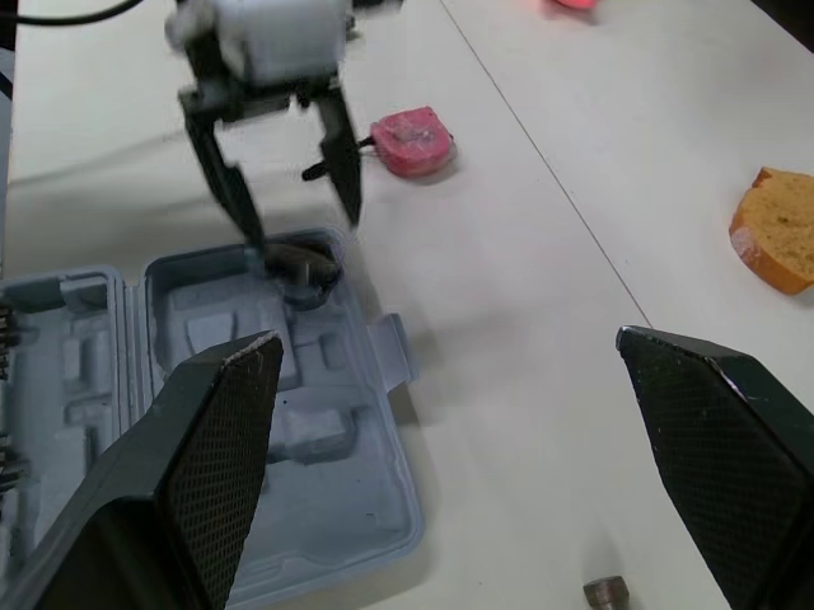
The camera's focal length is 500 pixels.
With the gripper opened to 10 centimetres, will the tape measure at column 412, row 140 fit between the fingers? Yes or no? Yes.
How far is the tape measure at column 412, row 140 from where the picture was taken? Roughly 382 millimetres.
